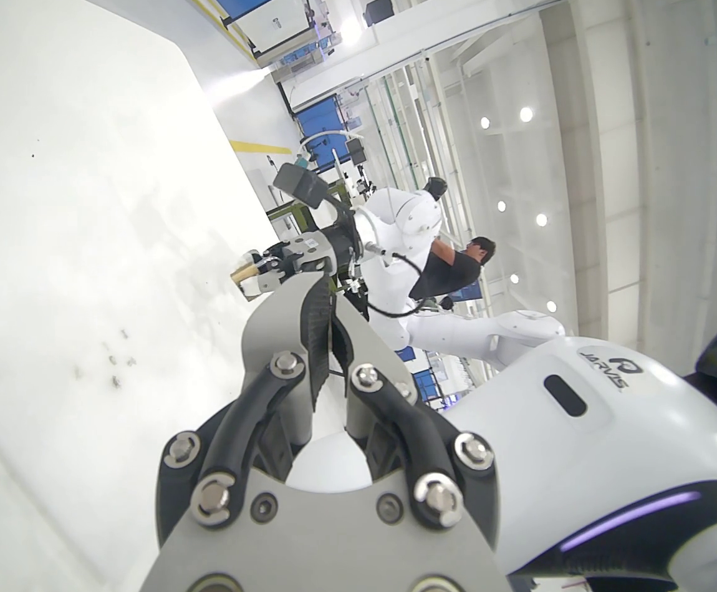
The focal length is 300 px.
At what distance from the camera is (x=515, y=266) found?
563.4 centimetres

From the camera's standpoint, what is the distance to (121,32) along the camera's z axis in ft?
1.261

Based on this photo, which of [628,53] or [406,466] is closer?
[406,466]

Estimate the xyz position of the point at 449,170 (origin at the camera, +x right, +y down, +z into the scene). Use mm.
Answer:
(1636, -2264, 5488)

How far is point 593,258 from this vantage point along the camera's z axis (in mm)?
4138

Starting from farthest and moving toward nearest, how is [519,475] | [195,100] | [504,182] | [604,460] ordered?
[504,182], [195,100], [519,475], [604,460]

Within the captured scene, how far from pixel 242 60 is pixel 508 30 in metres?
3.466

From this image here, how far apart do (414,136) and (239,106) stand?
3437 millimetres

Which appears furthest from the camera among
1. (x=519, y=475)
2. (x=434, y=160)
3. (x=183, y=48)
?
(x=434, y=160)

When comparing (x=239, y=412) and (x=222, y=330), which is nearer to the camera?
(x=239, y=412)

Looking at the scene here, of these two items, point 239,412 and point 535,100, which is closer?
point 239,412

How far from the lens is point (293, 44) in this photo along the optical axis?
4317mm

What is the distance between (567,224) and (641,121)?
1.531m

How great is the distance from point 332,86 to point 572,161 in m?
3.356

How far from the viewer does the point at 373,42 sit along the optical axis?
385.0cm

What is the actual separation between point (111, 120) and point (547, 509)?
666 millimetres

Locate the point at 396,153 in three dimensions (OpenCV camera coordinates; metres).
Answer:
(0.706, -2.668, 5.644)

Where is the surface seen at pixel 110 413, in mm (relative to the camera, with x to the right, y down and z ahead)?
(-198, 94, 214)

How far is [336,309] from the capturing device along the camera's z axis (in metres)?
0.118

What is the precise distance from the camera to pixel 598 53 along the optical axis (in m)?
2.710

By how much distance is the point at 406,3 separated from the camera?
4289 millimetres

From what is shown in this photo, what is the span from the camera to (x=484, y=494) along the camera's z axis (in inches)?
2.62

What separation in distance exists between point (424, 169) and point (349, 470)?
19.606 ft
